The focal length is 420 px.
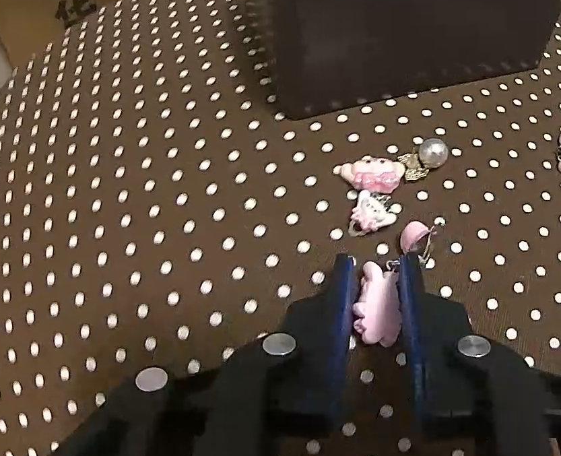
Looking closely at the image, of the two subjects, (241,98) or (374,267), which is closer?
(374,267)

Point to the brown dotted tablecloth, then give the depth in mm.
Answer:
(109, 216), 154 mm

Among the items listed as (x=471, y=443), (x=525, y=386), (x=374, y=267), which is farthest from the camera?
(x=374, y=267)

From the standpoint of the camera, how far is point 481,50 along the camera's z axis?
0.525ft

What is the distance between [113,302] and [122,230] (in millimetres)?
28

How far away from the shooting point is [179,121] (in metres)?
0.176

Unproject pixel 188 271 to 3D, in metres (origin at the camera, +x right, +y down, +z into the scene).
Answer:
(-0.032, 0.015, 0.141)

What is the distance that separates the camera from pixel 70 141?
0.176m

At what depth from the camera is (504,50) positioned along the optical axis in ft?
0.534

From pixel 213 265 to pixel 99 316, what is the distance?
0.046 meters

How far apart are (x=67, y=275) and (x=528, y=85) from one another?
0.742 feet

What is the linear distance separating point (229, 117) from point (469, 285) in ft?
0.385

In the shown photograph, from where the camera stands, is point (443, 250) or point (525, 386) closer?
point (525, 386)

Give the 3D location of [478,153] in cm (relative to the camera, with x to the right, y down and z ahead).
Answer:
(8.1, -3.0, 15.6)

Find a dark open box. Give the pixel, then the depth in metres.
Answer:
(412, 34), 0.144 metres

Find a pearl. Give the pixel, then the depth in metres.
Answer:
(433, 154), 0.148 metres

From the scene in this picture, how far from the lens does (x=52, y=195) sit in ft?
0.530

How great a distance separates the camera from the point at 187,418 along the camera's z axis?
3.02 inches

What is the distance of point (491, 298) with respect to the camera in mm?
126

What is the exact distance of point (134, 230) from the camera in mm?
151
